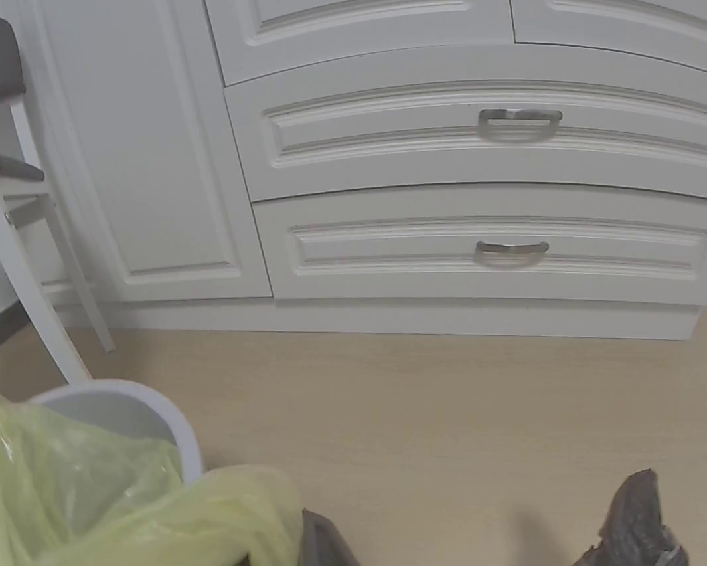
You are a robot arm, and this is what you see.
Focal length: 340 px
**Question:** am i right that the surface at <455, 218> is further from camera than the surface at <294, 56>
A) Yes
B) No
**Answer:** A

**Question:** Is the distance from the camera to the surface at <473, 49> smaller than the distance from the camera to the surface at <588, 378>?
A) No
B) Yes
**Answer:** B

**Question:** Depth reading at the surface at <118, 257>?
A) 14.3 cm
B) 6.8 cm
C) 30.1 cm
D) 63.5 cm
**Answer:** D

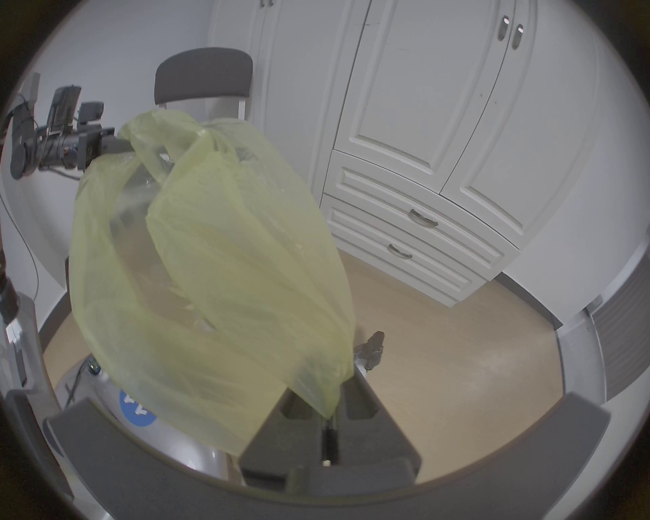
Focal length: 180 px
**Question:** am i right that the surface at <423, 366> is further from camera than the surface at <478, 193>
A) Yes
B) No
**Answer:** A

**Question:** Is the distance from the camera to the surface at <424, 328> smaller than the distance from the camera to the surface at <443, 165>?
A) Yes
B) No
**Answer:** B

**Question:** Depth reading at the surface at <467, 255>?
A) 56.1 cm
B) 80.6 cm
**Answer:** A

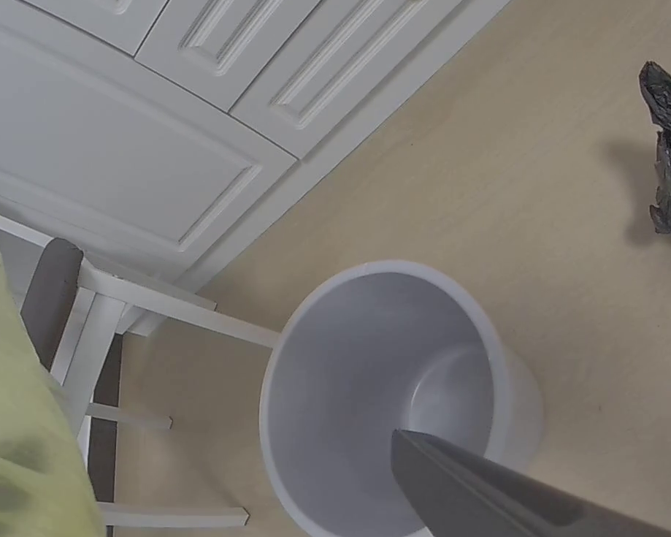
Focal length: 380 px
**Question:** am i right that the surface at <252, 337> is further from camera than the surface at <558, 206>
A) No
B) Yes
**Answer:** B

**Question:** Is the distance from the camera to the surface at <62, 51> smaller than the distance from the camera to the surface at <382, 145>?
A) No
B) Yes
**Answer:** B

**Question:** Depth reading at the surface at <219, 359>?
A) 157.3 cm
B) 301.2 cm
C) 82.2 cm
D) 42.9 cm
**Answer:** C

